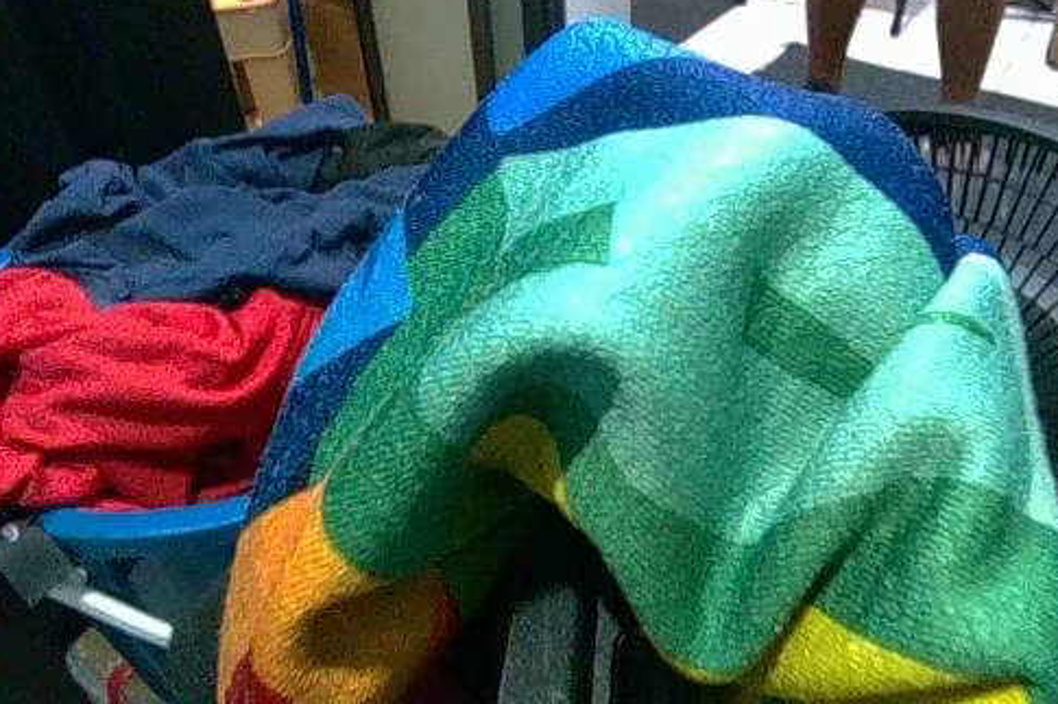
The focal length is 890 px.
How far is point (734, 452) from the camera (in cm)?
6.6
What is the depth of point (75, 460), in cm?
37.2
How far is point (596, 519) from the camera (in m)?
0.065
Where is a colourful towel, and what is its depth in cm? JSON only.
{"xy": [701, 367], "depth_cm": 6.3}
